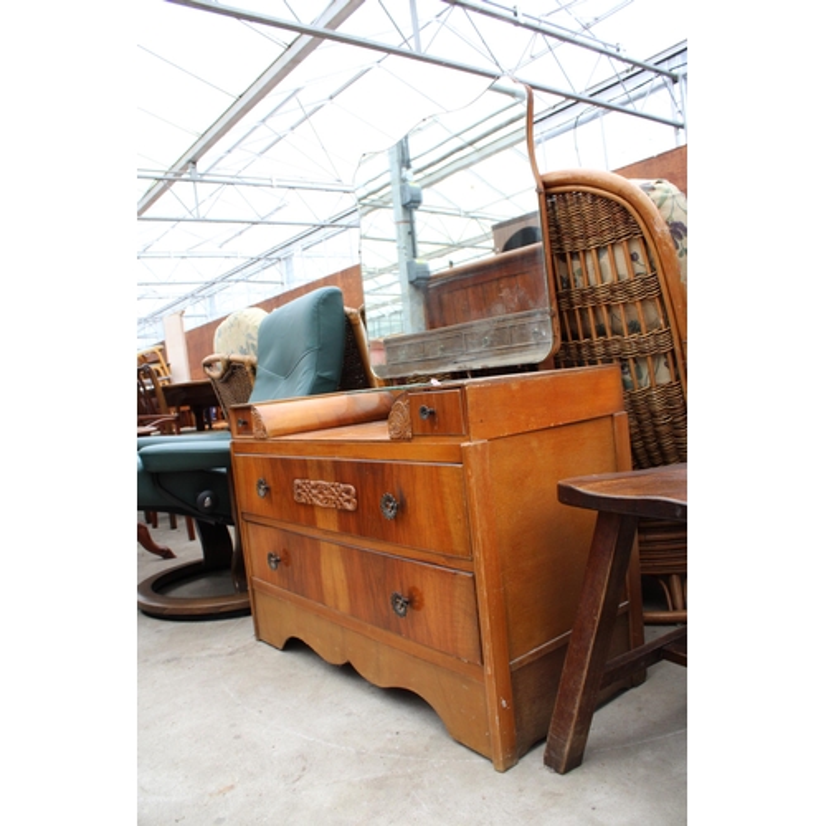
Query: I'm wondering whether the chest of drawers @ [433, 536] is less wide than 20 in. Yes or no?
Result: no
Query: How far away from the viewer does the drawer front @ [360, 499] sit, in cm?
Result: 205 cm
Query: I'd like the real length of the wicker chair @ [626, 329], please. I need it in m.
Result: 1.06 m
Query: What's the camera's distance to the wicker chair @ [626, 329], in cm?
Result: 220 cm
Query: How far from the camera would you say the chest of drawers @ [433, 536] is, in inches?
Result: 74 in
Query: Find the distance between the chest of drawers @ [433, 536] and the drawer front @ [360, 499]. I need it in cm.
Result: 24 cm
